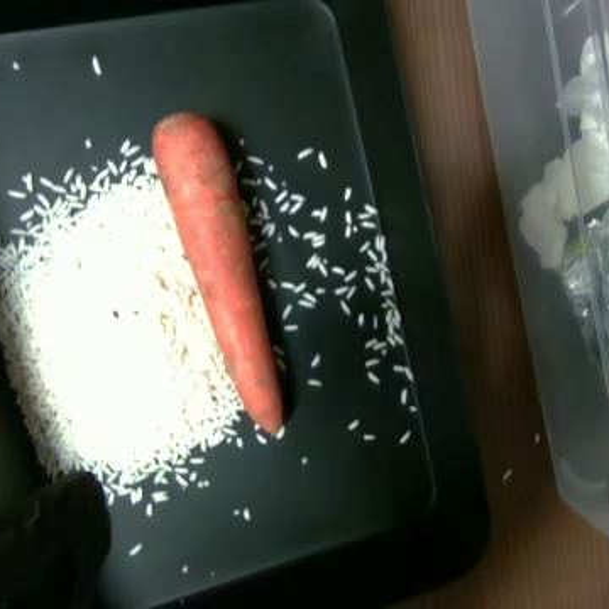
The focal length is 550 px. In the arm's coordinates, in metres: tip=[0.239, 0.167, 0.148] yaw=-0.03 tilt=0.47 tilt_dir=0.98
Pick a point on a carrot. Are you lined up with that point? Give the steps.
Carrot: at (188, 146)
Where the gripper would land: (265, 364)
Offset right in the picture ≈ -0.031 m
Offset up in the picture ≈ 0.087 m
Picture right, in the arm's axes = (cos(yaw), sin(yaw)) = (cos(-0.03), sin(-0.03)) = (1.000, -0.030)
Picture up, in the arm's axes = (-sin(yaw), cos(yaw)) = (0.030, 1.000)
Move = offset right · picture right + offset up · picture up = -0.031 · (1.000, -0.030) + 0.087 · (0.030, 1.000) = (-0.028, 0.088) m
New position = tip + move = (0.239, 0.167) + (-0.028, 0.088) = (0.211, 0.255) m
Distance to move = √((-0.028)² + 0.088²) = 0.092 m
Lined up (within 0.02 m)? 0.092 ≥ 0.02, so no
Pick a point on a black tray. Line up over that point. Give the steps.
Black tray: at (364, 532)
Where the gripper would land: (265, 364)
Offset right in the picture ≈ 0.050 m
Offset up in the picture ≈ -0.087 m
Picture right, in the arm's axes = (cos(yaw), sin(yaw)) = (cos(-0.03), sin(-0.03)) = (1.000, -0.030)
Picture up, in the arm's axes = (-sin(yaw), cos(yaw)) = (0.030, 1.000)
Move = offset right · picture right + offset up · picture up = 0.050 · (1.000, -0.030) + (-0.087) · (0.030, 1.000) = (0.047, -0.088) m
New position = tip + move = (0.239, 0.167) + (0.047, -0.088) = (0.286, 0.079) m
Distance to move = √(0.047² + (-0.088)²) = 0.100 m
Lined up already (within 0.02 m)? 0.100 ≥ 0.02, so no
